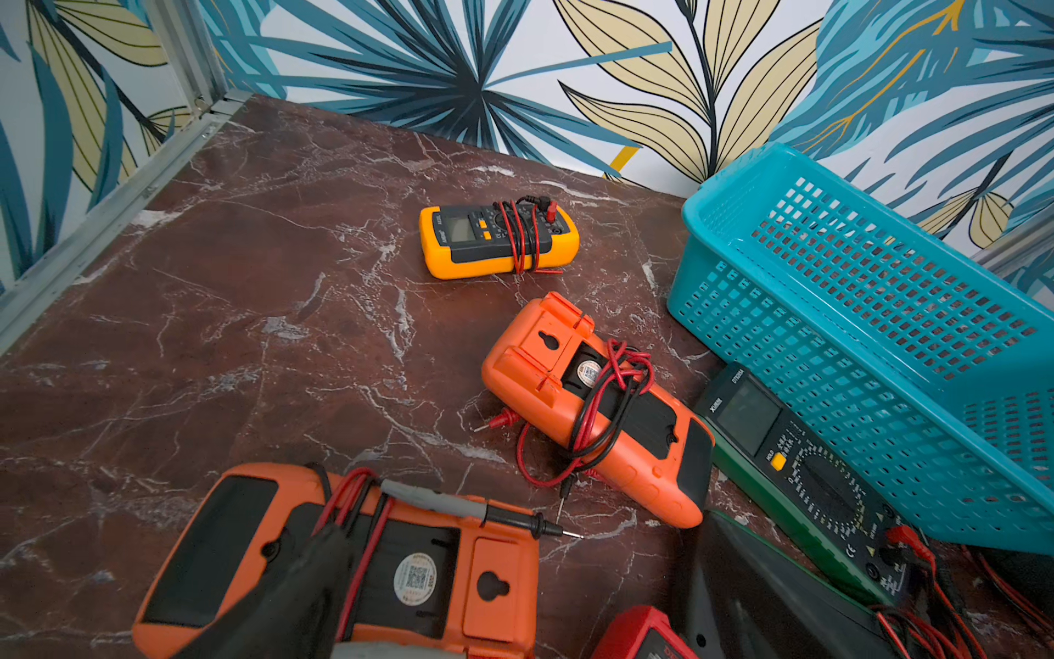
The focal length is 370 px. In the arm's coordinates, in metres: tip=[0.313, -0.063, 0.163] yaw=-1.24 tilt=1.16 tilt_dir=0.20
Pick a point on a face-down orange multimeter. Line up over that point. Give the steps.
Face-down orange multimeter: at (497, 583)
Spot straight below the gripper: (463, 586)
Error right in the picture ~ 0.018 m
Error up in the picture ~ 0.002 m
Picture right, in the arm's axes = (cos(yaw), sin(yaw)) = (cos(-1.24), sin(-1.24)) = (0.325, -0.946)
Picture up, in the arm's axes = (-sin(yaw), cos(yaw)) = (0.946, 0.325)
Move = error right * picture right + error up * picture up = 0.018 * (0.325, -0.946) + 0.002 * (0.946, 0.325) = (0.008, -0.016) m
Goal = tip + move = (0.313, -0.063) + (0.008, -0.016) = (0.321, -0.079) m
Distance to move = sqrt(0.008**2 + (-0.016)**2) = 0.018 m
Already lined up (within 0.02 m)? 0.018 < 0.02, so yes
